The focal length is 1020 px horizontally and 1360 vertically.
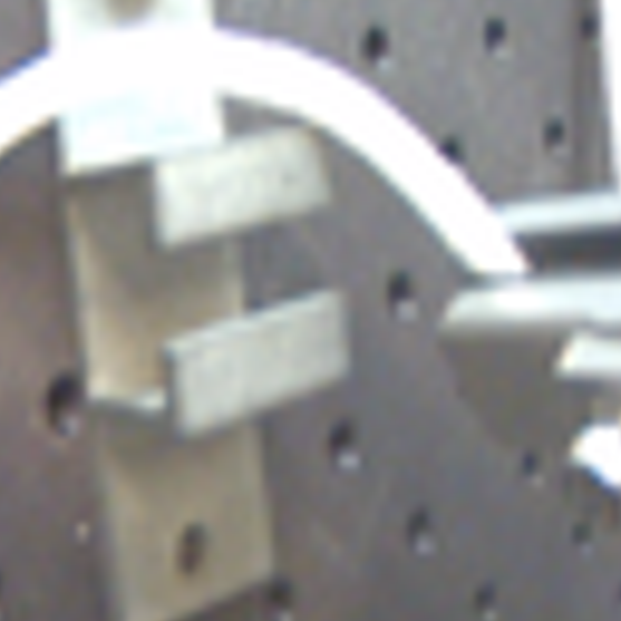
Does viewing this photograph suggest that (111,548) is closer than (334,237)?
Yes

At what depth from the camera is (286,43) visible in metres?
0.175

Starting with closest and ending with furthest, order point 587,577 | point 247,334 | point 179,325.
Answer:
1. point 247,334
2. point 179,325
3. point 587,577

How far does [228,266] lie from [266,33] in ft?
0.106

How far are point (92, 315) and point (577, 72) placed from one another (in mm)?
131

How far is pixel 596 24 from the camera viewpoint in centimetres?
23.6

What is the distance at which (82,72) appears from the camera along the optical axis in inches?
5.09

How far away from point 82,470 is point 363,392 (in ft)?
0.189

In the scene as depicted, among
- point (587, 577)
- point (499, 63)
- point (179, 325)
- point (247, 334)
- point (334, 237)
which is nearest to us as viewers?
point (247, 334)

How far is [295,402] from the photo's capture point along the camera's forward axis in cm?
17.7

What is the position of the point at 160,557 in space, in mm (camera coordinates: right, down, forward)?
(-23, 29, 156)

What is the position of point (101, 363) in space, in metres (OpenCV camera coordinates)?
(-0.031, 0.006, 0.148)

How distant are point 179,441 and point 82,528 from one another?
1.8 cm

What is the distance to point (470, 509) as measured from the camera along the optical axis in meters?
0.207

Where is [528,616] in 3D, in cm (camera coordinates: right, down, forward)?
(4.9, 5.1, 22.0)

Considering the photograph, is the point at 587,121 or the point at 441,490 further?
the point at 587,121

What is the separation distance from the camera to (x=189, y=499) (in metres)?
0.160

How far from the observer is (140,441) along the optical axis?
0.506 feet

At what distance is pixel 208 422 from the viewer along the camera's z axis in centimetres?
13.1

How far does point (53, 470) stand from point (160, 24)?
0.054 m

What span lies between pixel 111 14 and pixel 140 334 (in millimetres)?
37

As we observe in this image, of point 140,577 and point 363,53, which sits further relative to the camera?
point 363,53

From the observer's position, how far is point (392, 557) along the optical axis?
19.3 centimetres
